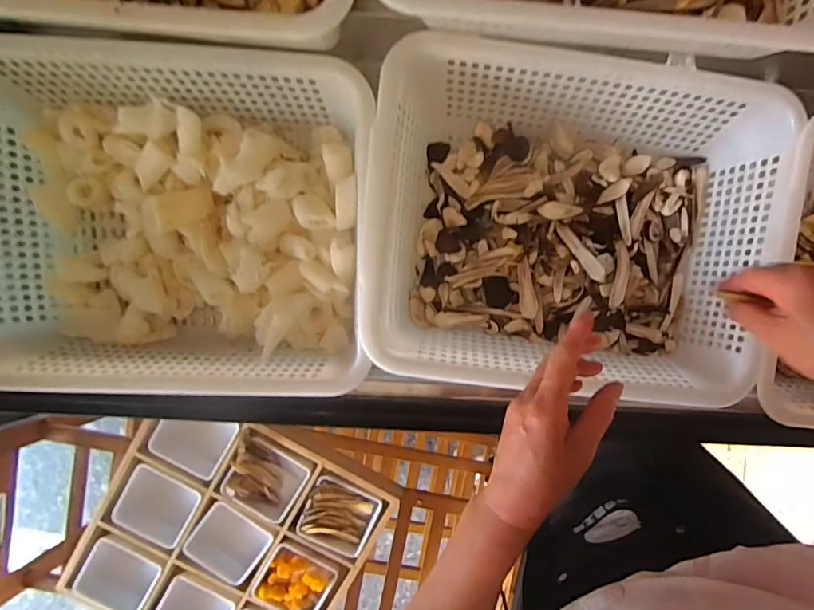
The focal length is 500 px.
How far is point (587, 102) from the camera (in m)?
0.457
